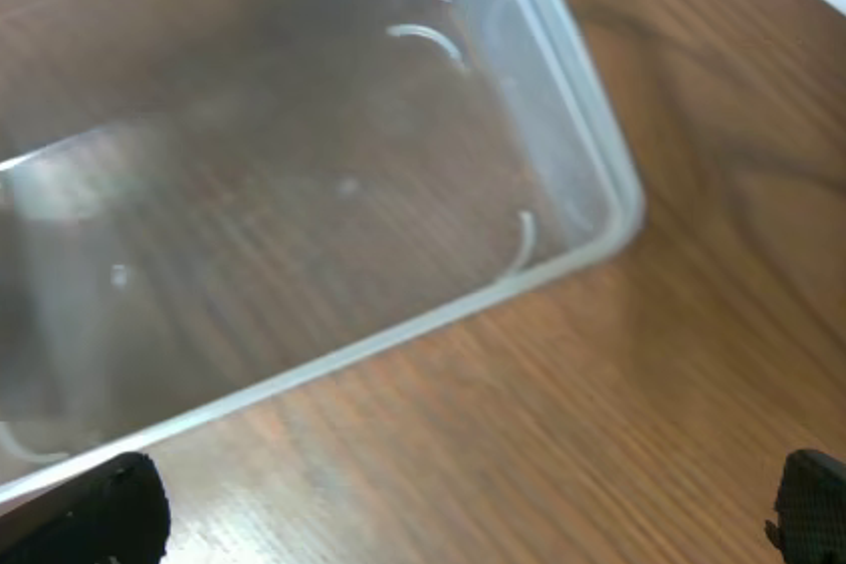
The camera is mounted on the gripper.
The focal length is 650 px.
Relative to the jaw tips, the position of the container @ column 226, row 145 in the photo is higher.
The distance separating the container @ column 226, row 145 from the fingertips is 281 mm.
